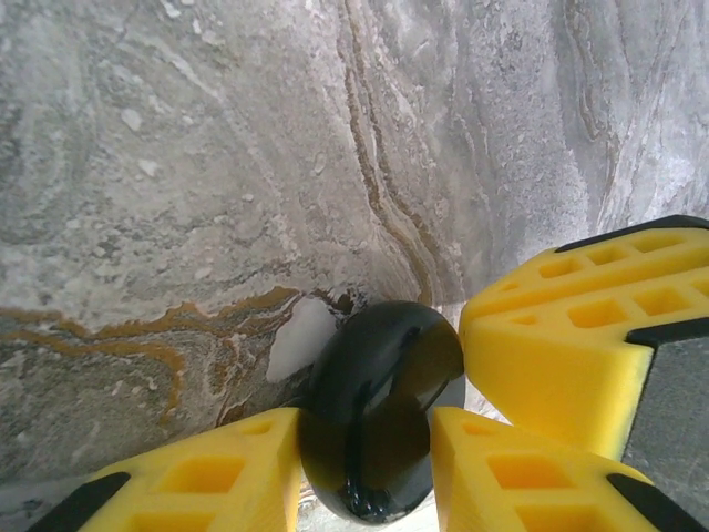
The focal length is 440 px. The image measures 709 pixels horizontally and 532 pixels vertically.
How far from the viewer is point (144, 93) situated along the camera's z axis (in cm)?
6.2

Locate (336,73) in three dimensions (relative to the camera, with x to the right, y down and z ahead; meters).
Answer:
(-0.005, -0.038, 0.086)

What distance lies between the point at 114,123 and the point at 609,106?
21.6cm

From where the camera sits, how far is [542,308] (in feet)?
0.32

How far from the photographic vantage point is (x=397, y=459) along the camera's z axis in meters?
0.09

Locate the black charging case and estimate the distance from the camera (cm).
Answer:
(382, 411), 8.3 cm

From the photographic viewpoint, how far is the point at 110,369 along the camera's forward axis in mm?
66

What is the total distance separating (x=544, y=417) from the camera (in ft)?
0.29

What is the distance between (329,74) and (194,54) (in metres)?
0.03

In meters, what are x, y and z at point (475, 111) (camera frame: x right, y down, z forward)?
(0.033, -0.044, 0.124)

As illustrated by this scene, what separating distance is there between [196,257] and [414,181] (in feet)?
0.20

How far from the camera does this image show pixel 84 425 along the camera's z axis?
65 mm

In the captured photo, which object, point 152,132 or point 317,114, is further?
point 317,114

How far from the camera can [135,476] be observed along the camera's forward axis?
6.2 centimetres

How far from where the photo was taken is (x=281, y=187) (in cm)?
8.3

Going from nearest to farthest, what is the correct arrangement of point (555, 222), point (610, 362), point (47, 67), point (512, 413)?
1. point (47, 67)
2. point (610, 362)
3. point (512, 413)
4. point (555, 222)

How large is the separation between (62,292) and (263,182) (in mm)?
36

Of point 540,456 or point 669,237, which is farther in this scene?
point 669,237
